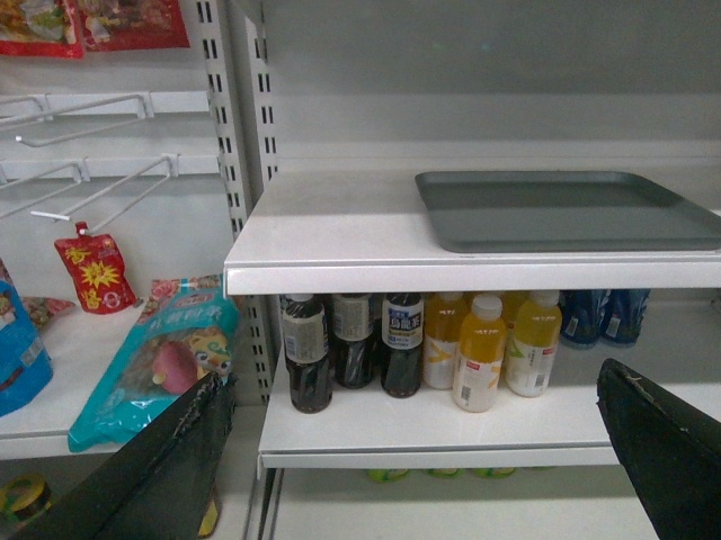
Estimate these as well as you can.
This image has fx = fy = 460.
Seen from the camera, the surface at (230, 243) lies at a depth of 33.6 inches.
Of the surface at (176, 77) and the surface at (132, 316), the more distant from the viewpoint is the surface at (132, 316).
The range from the camera to the surface at (433, 185) is 27.3 inches.
Of the surface at (108, 261) and the surface at (492, 207), the one nearer the lens is the surface at (492, 207).
The camera depth at the surface at (113, 41) is 25.3 inches.
The 3D distance between the surface at (108, 261) and the surface at (176, 77) comes to 13.6 inches.
